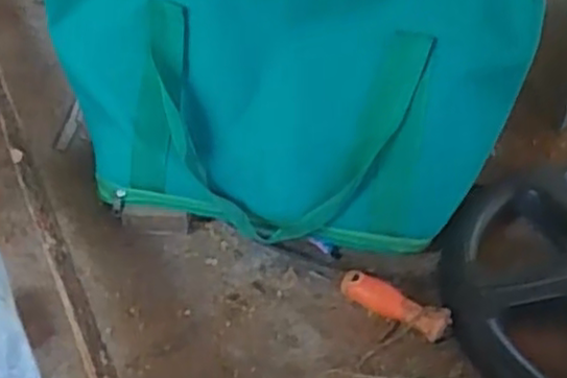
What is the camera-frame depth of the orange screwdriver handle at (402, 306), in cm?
73.4
